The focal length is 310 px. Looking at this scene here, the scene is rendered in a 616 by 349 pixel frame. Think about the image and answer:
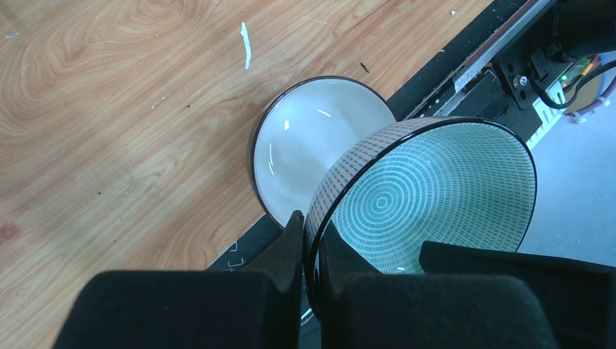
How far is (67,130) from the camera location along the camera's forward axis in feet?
0.69

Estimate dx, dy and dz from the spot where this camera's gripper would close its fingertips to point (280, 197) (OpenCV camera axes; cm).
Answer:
(-2.2, -0.5, 6.4)

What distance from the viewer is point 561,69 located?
0.35 m

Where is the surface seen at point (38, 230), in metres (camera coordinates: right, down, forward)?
(-0.188, 0.036, 0.212)

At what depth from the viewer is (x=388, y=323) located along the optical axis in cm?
3.1

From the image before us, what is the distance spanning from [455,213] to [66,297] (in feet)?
0.88

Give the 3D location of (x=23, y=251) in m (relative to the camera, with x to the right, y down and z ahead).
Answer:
(-0.197, 0.050, 0.211)

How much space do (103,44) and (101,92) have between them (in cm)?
3.2

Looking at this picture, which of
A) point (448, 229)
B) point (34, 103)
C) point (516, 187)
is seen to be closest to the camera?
point (516, 187)

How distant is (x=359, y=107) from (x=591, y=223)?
42.4 cm

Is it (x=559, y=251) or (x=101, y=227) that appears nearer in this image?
(x=101, y=227)

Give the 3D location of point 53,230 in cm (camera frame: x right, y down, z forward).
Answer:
(-18.1, 3.7, 21.5)

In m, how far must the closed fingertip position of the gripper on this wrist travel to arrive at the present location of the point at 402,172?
0.05

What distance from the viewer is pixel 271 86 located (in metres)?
0.25

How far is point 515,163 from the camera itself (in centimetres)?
14.2

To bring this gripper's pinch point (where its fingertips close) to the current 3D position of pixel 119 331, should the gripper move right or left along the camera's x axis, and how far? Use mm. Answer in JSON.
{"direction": "left", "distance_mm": 18}

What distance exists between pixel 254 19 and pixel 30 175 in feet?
0.62

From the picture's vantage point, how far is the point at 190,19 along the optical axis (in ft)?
0.73

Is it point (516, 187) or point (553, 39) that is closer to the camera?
point (516, 187)

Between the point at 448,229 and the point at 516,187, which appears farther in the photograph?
the point at 448,229

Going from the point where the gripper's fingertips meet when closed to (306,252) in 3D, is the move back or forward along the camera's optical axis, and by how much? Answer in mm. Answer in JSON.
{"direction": "back", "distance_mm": 49}

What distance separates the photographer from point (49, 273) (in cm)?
21.8

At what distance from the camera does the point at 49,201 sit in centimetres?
21.2

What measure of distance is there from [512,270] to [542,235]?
33.5cm

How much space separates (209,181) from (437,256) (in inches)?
6.81

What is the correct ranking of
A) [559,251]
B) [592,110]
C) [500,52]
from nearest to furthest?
[500,52] → [592,110] → [559,251]

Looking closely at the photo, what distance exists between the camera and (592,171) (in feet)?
1.33
